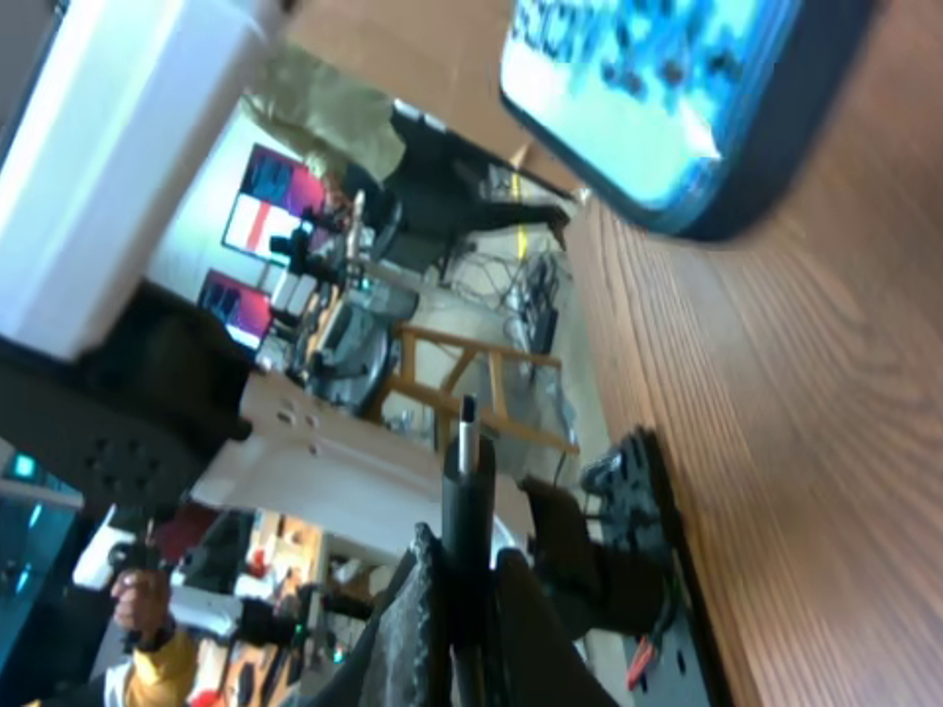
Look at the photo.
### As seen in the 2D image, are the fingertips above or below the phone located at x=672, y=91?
In the 2D image, the fingertips are below the phone located at x=672, y=91.

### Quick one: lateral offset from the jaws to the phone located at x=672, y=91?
1.6 cm to the right, approximately.

